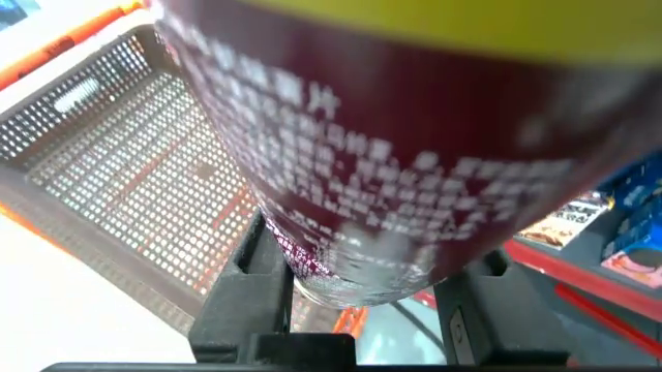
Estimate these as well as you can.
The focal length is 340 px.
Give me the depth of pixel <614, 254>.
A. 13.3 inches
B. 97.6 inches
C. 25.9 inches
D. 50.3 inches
C
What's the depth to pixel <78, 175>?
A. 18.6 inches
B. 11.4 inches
A
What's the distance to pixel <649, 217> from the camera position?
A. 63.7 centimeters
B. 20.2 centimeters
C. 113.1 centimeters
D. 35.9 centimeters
A
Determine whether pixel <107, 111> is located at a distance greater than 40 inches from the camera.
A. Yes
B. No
B
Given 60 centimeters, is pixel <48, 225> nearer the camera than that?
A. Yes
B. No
A
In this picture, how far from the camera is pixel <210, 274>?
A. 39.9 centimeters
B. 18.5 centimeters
A
